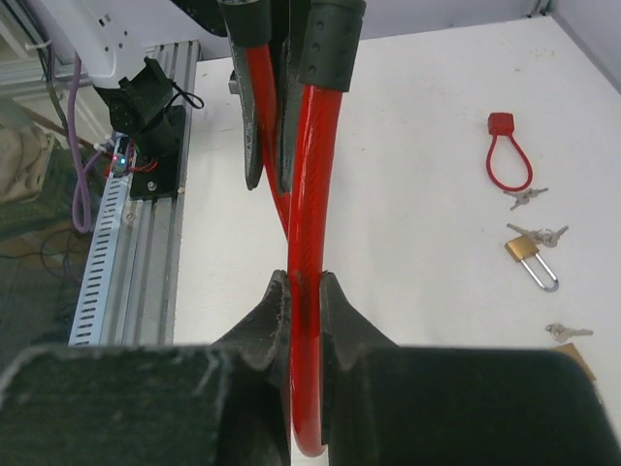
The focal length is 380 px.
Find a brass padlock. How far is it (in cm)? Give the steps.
Pixel: (522, 248)
Opposite edges: (514, 239), (556, 289)
Apparent span = sqrt((556 - 514)^2 + (289 - 239)^2) = 65 px
Actual span ≈ 7.4 cm
Depth = focal length * actual span / apparent span = 380 * 7.4 / 65 = 43.3 cm
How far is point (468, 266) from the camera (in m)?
0.459
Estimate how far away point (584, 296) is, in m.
0.429
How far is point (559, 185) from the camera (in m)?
0.514
